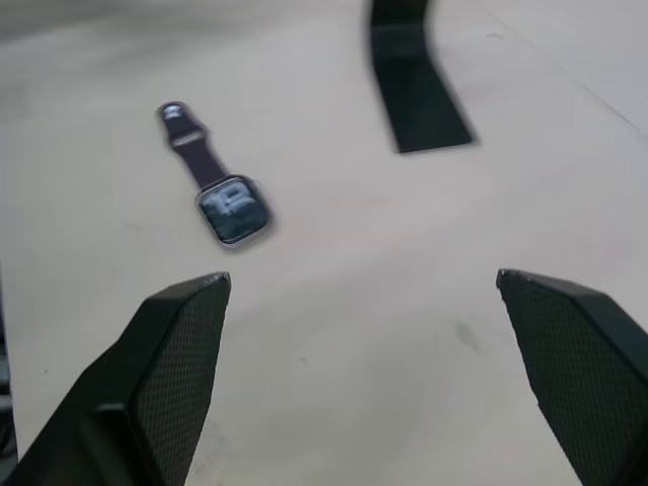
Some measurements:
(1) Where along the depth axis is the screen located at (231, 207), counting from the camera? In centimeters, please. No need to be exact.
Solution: 25 centimeters or so.
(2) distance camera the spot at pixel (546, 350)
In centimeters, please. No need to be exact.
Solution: The spot at pixel (546, 350) sits about 8 centimeters away.
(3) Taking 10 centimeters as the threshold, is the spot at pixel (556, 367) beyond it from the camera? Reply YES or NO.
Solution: NO
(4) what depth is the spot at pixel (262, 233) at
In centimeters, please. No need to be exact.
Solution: Close to 25 centimeters.
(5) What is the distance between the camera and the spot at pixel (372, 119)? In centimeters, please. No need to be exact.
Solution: 30 centimeters.
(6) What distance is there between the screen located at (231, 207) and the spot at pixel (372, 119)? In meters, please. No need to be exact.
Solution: It's about 0.13 meters.
